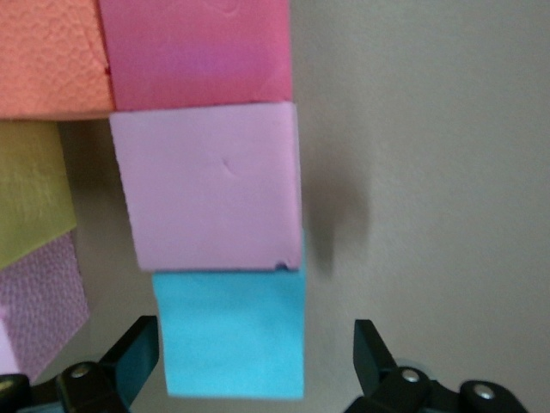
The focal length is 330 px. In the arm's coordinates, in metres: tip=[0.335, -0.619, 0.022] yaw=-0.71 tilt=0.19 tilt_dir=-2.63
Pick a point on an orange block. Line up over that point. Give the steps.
Orange block: pixel (51, 56)
Spot straight below the gripper: (256, 336)
Error right in the picture ≈ -0.059 m
Error up in the picture ≈ 0.125 m
Picture right, in the arm's axes = (cos(yaw), sin(yaw)) = (cos(-0.71), sin(-0.71)) = (0.758, -0.652)
Picture up, in the arm's axes = (-sin(yaw), cos(yaw)) = (0.652, 0.758)
Move = error right × picture right + error up × picture up = -0.059 × (0.758, -0.652) + 0.125 × (0.652, 0.758) = (0.037, 0.133) m
Goal = tip + move = (0.335, -0.619) + (0.037, 0.133) = (0.372, -0.486) m
Length of the move = √(0.037² + 0.133²) = 0.138 m
Lined up to begin with (within 0.02 m)? 0.138 ≥ 0.02, so no
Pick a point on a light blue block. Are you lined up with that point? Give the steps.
Light blue block: pixel (232, 335)
Spot straight below the gripper: (256, 336)
Error right in the picture ≈ -0.006 m
Error up in the picture ≈ 0.018 m
Picture right, in the arm's axes = (cos(yaw), sin(yaw)) = (cos(-0.71), sin(-0.71)) = (0.758, -0.652)
Picture up, in the arm's axes = (-sin(yaw), cos(yaw)) = (0.652, 0.758)
Move = error right × picture right + error up × picture up = -0.006 × (0.758, -0.652) + 0.018 × (0.652, 0.758) = (0.007, 0.018) m
Goal = tip + move = (0.335, -0.619) + (0.007, 0.018) = (0.342, -0.601) m
Length of the move = √(0.007² + 0.018²) = 0.019 m
Lined up (within 0.02 m)? 0.019 < 0.02, so yes
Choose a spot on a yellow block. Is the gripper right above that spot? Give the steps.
Yellow block: pixel (31, 189)
Spot straight below the gripper: (256, 336)
Error right in the picture ≈ -0.104 m
Error up in the picture ≈ 0.074 m
Picture right, in the arm's axes = (cos(yaw), sin(yaw)) = (cos(-0.71), sin(-0.71)) = (0.758, -0.652)
Picture up, in the arm's axes = (-sin(yaw), cos(yaw)) = (0.652, 0.758)
Move = error right × picture right + error up × picture up = -0.104 × (0.758, -0.652) + 0.074 × (0.652, 0.758) = (-0.031, 0.124) m
Goal = tip + move = (0.335, -0.619) + (-0.031, 0.124) = (0.304, -0.495) m
Length of the move = √((-0.031)² + 0.124²) = 0.128 m
Lined up (within 0.02 m)? 0.128 ≥ 0.02, so no
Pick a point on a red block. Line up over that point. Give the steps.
Red block: pixel (193, 52)
Spot straight below the gripper: (256, 336)
Error right in the picture ≈ -0.012 m
Error up in the picture ≈ 0.124 m
Picture right, in the arm's axes = (cos(yaw), sin(yaw)) = (cos(-0.71), sin(-0.71)) = (0.758, -0.652)
Picture up, in the arm's axes = (-sin(yaw), cos(yaw)) = (0.652, 0.758)
Move = error right × picture right + error up × picture up = -0.012 × (0.758, -0.652) + 0.124 × (0.652, 0.758) = (0.072, 0.102) m
Goal = tip + move = (0.335, -0.619) + (0.072, 0.102) = (0.407, -0.517) m
Length of the move = √(0.072² + 0.102²) = 0.125 m
Lined up to begin with (within 0.02 m)? 0.125 ≥ 0.02, so no
